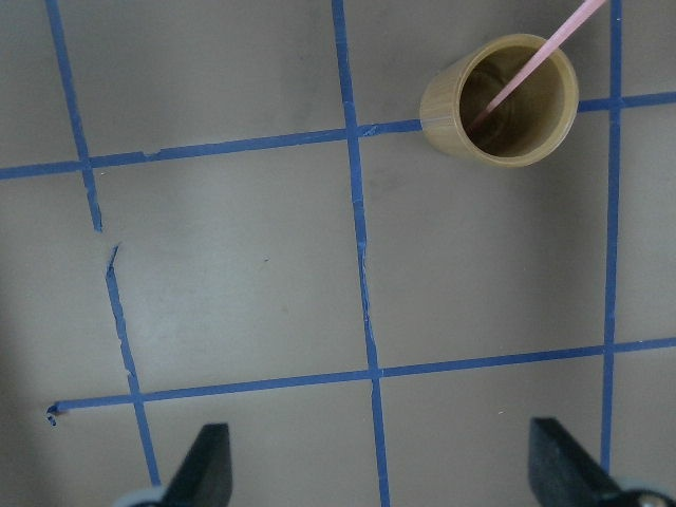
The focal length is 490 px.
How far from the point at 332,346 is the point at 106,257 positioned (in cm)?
23.6

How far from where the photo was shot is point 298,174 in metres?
0.453

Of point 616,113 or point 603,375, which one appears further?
point 603,375

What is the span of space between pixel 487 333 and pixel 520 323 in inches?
1.32

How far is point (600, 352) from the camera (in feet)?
1.634

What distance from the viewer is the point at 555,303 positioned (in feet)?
1.591

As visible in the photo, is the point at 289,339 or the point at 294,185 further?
the point at 289,339

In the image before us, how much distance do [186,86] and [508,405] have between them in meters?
0.443

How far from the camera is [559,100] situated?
1.084 ft

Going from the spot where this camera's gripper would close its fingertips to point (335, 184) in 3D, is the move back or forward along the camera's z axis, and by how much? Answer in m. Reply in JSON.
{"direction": "forward", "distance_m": 0.295}

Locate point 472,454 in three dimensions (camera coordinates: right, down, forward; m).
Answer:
(0.142, 0.215, 0.525)

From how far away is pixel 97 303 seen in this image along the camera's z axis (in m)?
0.483

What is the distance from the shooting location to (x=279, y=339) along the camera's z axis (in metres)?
0.493

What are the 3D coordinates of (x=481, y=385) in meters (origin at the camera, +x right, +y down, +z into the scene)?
(0.145, 0.135, 0.506)

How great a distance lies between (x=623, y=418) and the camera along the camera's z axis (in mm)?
516

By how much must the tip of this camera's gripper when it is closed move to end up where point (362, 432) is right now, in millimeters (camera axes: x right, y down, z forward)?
(12, 131, 358)

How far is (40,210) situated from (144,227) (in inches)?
3.84

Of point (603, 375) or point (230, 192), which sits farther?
point (603, 375)

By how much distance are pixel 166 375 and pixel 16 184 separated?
0.231 metres

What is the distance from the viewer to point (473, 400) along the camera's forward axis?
0.510m

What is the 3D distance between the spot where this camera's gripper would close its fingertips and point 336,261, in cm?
31.8

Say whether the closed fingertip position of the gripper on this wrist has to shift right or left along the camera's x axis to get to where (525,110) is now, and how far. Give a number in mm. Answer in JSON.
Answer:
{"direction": "right", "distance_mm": 135}

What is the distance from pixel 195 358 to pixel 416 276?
0.237 meters

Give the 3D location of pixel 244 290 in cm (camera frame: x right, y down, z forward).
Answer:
(-9.3, 3.7, 48.0)

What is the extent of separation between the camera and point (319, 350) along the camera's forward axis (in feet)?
1.626
